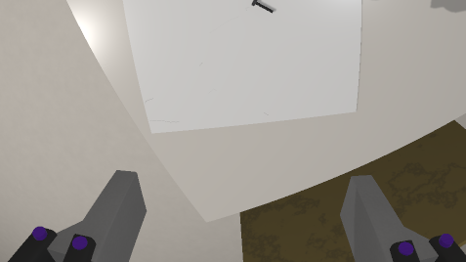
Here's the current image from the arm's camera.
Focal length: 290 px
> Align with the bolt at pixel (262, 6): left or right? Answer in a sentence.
For alignment with the bolt at pixel (262, 6), the direction of travel is right.
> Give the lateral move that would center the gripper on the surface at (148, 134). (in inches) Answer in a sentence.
To line the gripper up with the surface at (148, 134), it needs to move 5.8 in to the left.
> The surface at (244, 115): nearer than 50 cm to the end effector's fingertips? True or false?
true
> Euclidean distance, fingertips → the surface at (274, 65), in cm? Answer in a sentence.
The separation between the fingertips and the surface at (274, 65) measures 28.8 cm.
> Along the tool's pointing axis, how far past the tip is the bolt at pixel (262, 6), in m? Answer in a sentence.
The along-axis distance from the fingertips to the bolt at pixel (262, 6) works out to 0.274 m.
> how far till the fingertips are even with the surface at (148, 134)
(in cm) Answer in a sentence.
The forward offset of the surface at (148, 134) from the gripper's fingertips along the gripper's axis is 27.5 cm.
